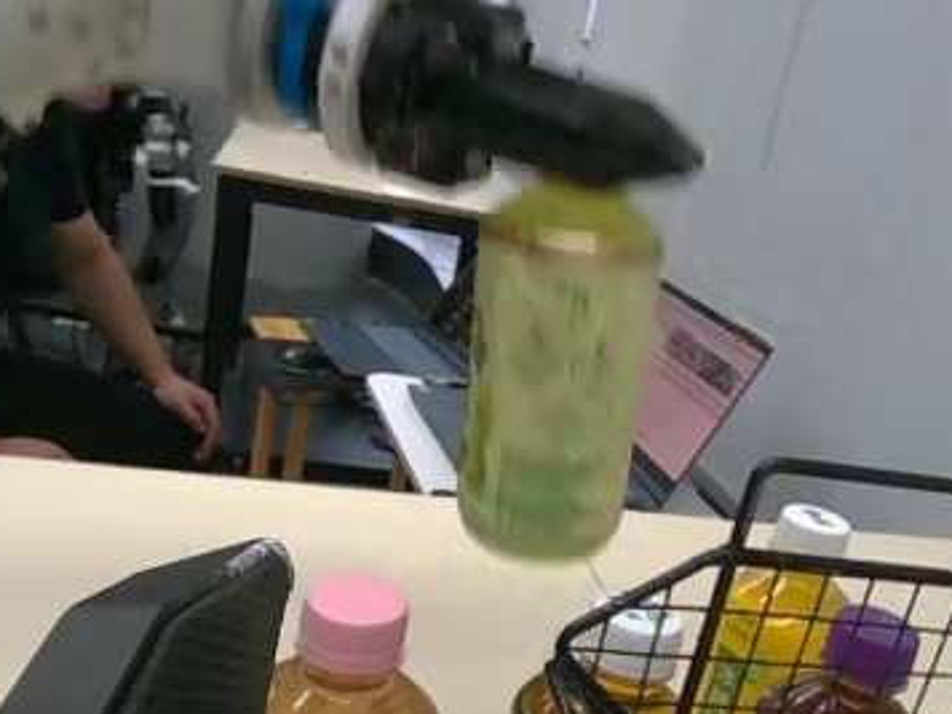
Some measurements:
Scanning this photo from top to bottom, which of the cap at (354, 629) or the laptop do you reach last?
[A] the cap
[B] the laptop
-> [A] the cap
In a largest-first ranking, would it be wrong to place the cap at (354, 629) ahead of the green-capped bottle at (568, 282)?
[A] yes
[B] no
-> [A] yes
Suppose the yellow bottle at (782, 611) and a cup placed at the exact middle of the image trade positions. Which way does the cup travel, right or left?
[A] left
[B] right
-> [B] right
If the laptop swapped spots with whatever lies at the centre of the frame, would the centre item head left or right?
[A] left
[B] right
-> [B] right
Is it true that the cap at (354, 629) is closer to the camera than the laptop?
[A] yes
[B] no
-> [A] yes
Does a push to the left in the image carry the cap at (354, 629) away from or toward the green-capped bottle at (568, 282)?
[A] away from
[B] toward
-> [A] away from
